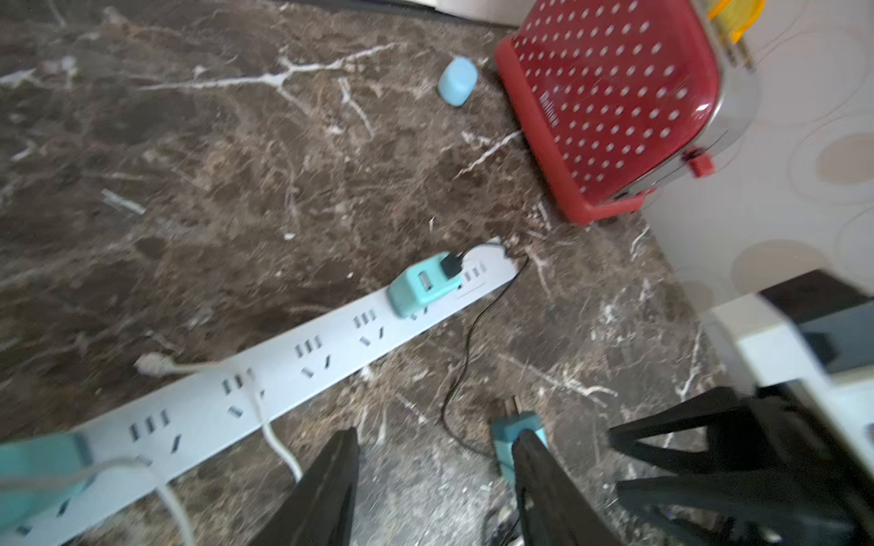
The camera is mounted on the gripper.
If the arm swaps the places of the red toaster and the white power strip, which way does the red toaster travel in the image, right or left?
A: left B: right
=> A: left
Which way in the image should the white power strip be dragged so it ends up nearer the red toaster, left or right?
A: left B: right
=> B: right
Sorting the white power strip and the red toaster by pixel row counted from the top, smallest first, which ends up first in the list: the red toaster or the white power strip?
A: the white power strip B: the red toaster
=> B: the red toaster
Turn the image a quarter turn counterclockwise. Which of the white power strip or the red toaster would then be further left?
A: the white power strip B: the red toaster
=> B: the red toaster
